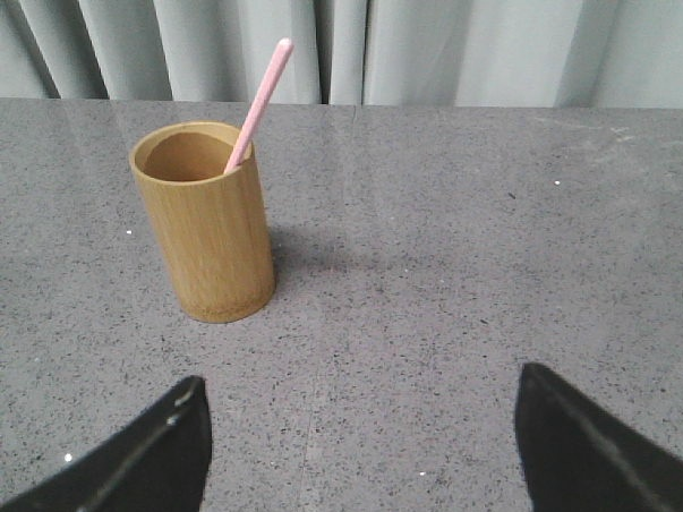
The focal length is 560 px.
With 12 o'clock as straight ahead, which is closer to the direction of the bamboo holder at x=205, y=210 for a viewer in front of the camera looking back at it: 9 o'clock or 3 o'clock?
3 o'clock
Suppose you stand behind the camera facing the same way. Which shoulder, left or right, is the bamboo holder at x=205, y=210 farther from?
right
